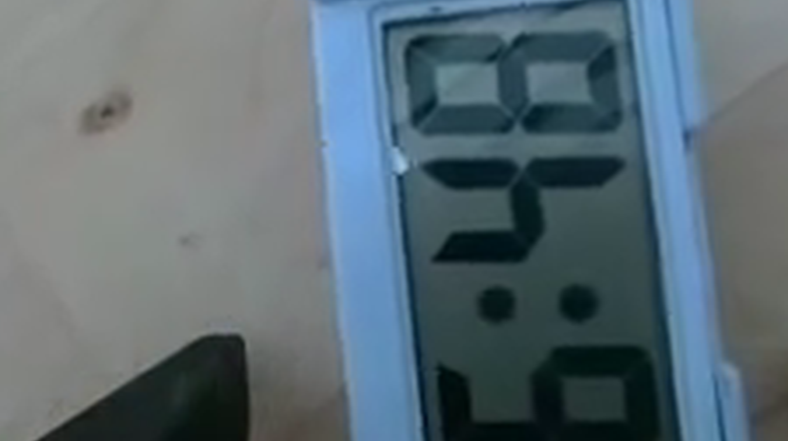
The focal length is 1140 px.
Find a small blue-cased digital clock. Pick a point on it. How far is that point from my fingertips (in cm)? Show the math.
Where the fingertips would meet: at (528, 371), depth ~ 11.0 cm
Small blue-cased digital clock: at (548, 411), depth ~ 9.6 cm
Forward = object depth - fingertip depth = 9.6 - 11.0 = -1.4 cm
Right of the fingertips ~ 0.0 cm
Down from the fingertips ~ 0.1 cm
Distance = sqrt(forward**2 + right**2 + down**2) = sqrt((-1.4)**2 + 0.0**2 + 0.1**2) = 1.4 cm
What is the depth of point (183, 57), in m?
0.110
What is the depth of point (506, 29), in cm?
9.8
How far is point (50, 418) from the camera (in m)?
0.109
